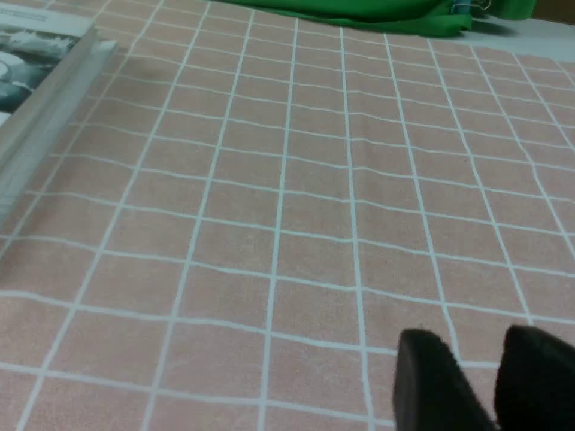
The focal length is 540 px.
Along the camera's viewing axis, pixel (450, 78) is 57.9 centimetres out.
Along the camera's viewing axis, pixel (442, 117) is 50.7 centimetres out.
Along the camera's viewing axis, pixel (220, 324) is 28.5 centimetres out.
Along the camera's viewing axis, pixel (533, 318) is 32.4 centimetres out.
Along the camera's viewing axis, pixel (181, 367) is 26.1 centimetres out.
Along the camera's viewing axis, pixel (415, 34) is 67.9 centimetres out.
